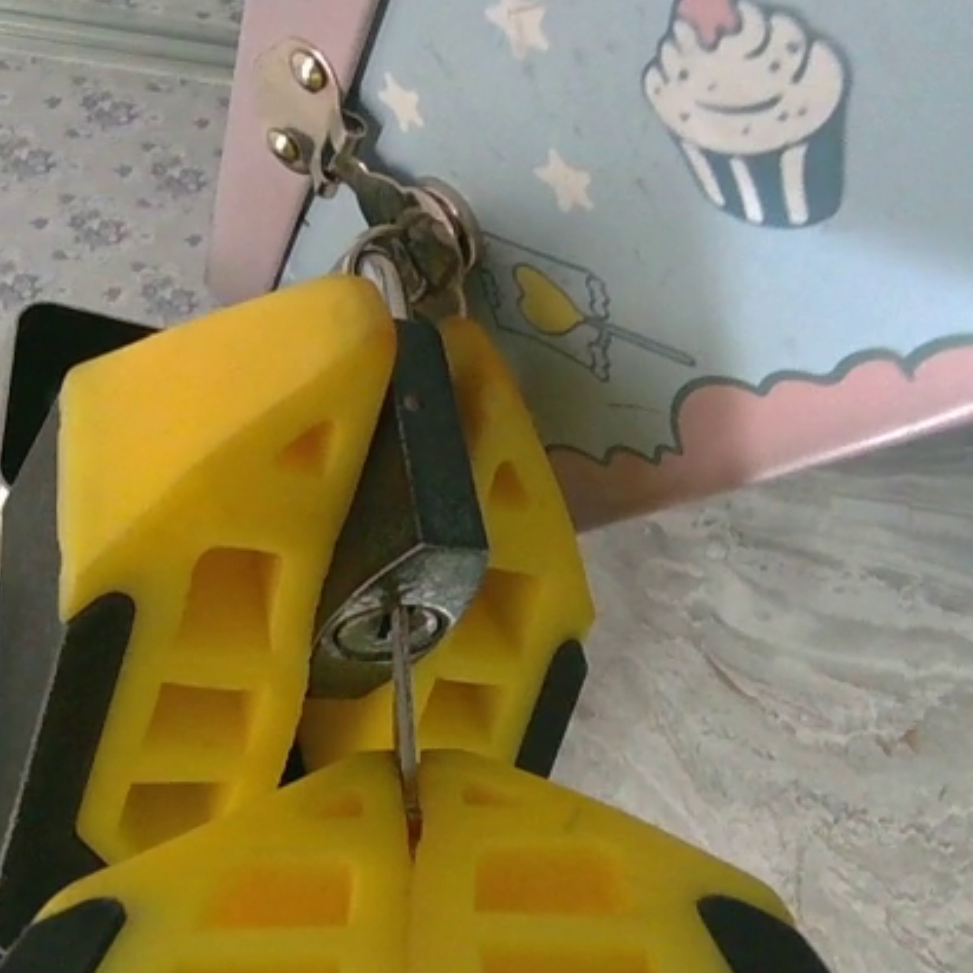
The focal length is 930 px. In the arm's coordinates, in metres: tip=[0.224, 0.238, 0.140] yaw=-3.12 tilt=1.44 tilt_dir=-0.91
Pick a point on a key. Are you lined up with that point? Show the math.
Key: pixel (402, 709)
Where the gripper would land, going straight down: (410, 796)
Gap right in the image ≈ 0.011 m
Gap up in the image ≈ 0.007 m
Image right, in the arm's axes = (cos(yaw), sin(yaw)) = (cos(-3.12), sin(-3.12)) = (-1.000, -0.022)
Image up, in the arm's axes = (-sin(yaw), cos(yaw)) = (0.022, -1.000)
Move = gap right × image right + gap up × image up = 0.011 × (-1.000, -0.022) + 0.007 × (0.022, -1.000) = (-0.011, -0.007) m
Goal = tip + move = (0.224, 0.238) + (-0.011, -0.007) = (0.213, 0.231) m
Distance to move = √((-0.011)² + (-0.007)²) = 0.013 m
Lined up (within 0.02 m)? 0.013 < 0.02, so yes
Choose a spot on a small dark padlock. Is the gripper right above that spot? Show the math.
Small dark padlock: pixel (426, 499)
Where the gripper would land, going straight down: (410, 796)
Gap right in the image ≈ 0.025 m
Gap up in the image ≈ 0.021 m
Image right, in the arm's axes = (cos(yaw), sin(yaw)) = (cos(-3.12), sin(-3.12)) = (-1.000, -0.022)
Image up, in the arm's axes = (-sin(yaw), cos(yaw)) = (0.022, -1.000)
Move = gap right × image right + gap up × image up = 0.025 × (-1.000, -0.022) + 0.021 × (0.022, -1.000) = (-0.025, -0.022) m
Goal = tip + move = (0.224, 0.238) + (-0.025, -0.022) = (0.199, 0.216) m
Distance to move = √((-0.025)² + (-0.022)²) = 0.033 m
Lined up (within 0.02 m)? 0.033 ≥ 0.02, so no
